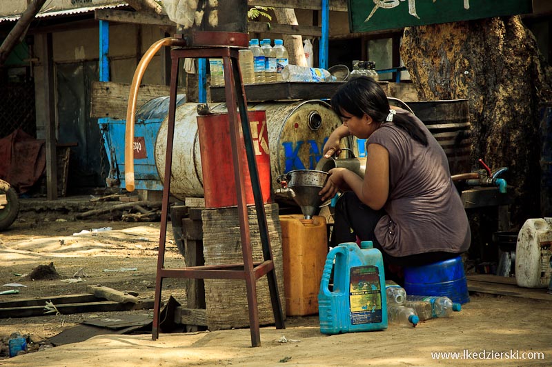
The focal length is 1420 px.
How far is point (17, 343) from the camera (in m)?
7.926
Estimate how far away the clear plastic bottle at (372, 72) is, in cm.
1161.7
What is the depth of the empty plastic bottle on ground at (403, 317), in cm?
750.4
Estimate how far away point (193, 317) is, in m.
8.711
